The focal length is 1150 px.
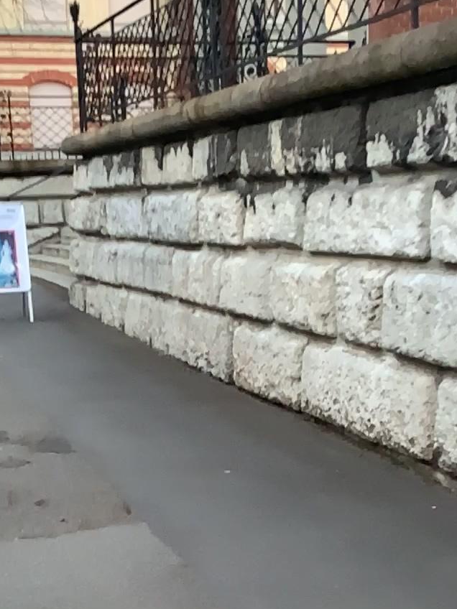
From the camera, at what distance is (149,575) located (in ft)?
13.4

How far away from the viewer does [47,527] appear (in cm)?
464

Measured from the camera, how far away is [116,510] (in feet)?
15.9

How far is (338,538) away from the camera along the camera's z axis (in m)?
4.44
